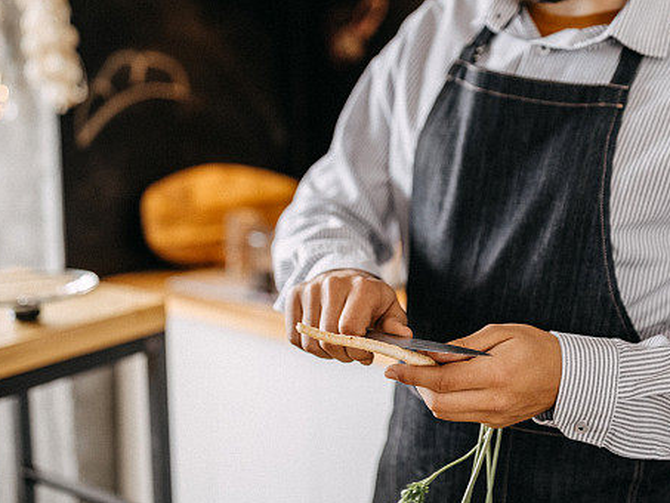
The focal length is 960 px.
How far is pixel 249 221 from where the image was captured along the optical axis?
7.94ft

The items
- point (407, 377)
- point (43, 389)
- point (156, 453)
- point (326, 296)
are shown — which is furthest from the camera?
point (43, 389)

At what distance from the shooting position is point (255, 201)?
9.06ft

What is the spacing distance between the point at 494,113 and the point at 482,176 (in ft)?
0.26

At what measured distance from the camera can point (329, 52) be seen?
284cm

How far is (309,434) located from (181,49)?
1.12m

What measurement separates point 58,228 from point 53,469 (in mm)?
625

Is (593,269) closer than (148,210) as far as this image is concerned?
Yes

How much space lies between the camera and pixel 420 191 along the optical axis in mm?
1227

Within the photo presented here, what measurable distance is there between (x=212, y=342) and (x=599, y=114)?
142 centimetres

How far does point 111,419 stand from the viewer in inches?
100

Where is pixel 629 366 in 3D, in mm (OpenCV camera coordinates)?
(291, 114, 936)

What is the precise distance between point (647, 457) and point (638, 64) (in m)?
0.44

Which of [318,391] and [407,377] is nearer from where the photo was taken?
[407,377]

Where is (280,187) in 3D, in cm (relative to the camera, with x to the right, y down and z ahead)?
(-16, -19, 280)

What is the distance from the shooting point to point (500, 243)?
1125 millimetres

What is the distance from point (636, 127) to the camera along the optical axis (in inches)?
41.3

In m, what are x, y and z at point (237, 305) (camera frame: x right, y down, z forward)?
(-0.22, 0.12, 2.25)

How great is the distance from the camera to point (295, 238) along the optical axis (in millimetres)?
1293

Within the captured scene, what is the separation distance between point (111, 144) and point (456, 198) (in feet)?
5.00

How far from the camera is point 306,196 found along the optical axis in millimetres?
1385

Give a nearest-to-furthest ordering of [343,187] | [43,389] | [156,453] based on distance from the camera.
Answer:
[343,187]
[156,453]
[43,389]

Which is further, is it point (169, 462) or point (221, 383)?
point (221, 383)
